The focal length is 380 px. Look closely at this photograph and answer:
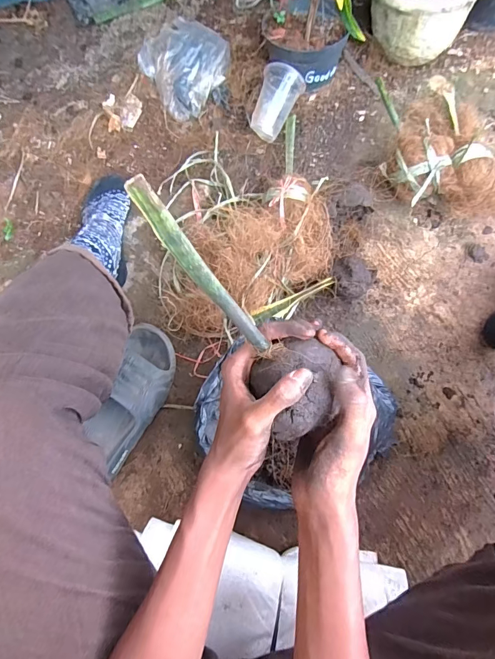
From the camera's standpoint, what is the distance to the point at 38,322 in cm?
38.0

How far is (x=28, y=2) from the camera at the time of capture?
1.011 m

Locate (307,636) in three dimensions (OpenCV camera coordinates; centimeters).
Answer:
(4.7, 24.2, 29.9)

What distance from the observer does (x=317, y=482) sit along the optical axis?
0.939 ft

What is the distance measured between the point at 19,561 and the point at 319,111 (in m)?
0.898

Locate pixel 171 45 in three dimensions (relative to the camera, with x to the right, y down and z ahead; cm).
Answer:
(-15.9, -59.6, 79.3)

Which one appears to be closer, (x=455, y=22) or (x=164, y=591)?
(x=164, y=591)

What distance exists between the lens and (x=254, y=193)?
77.7cm

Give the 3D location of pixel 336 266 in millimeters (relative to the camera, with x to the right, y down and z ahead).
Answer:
(158, -111, 672)

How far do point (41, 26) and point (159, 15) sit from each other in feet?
1.098

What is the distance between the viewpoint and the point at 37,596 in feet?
0.893

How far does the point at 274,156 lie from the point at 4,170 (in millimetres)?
588

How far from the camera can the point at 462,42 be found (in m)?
0.883

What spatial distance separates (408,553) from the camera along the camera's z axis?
57.4cm

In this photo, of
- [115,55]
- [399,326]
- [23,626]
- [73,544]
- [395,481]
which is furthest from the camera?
[115,55]

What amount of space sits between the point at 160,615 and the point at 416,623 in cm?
23.3

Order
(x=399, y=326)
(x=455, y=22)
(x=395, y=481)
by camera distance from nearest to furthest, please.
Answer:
(x=395, y=481), (x=399, y=326), (x=455, y=22)

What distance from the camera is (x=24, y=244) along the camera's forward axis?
0.783 meters

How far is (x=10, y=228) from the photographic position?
781mm

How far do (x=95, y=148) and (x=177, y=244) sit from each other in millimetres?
682

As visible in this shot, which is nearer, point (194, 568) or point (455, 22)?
point (194, 568)

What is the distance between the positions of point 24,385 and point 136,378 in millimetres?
336

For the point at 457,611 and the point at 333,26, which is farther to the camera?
the point at 333,26
